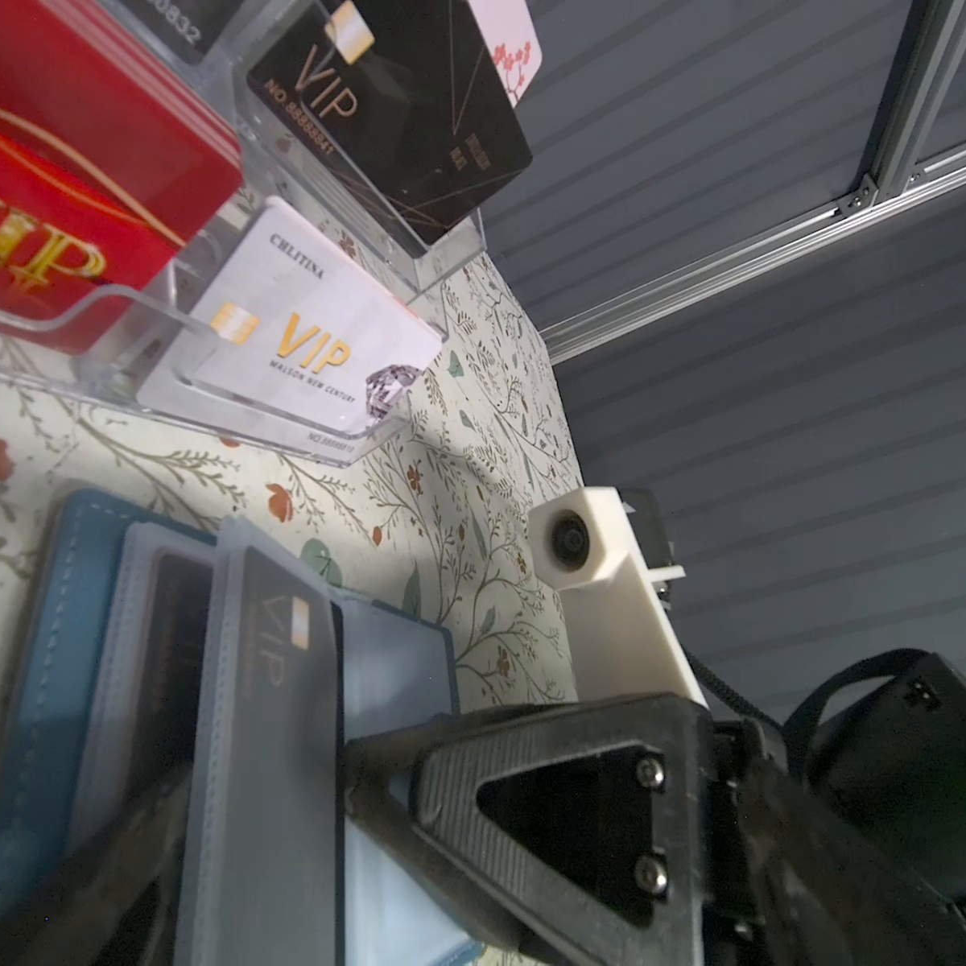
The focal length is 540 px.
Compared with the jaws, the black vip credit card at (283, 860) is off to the left.
